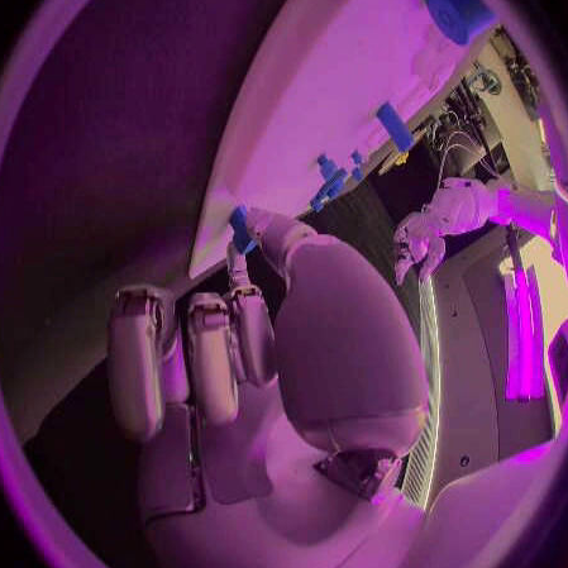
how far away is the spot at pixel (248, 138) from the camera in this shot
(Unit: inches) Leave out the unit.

2.3

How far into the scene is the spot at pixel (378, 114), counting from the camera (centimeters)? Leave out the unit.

10.2

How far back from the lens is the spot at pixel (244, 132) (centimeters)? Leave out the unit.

5.8

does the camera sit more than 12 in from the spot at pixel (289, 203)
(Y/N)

N

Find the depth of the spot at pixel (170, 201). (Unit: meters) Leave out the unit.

0.071

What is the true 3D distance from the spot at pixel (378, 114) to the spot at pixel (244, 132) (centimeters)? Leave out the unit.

12.4

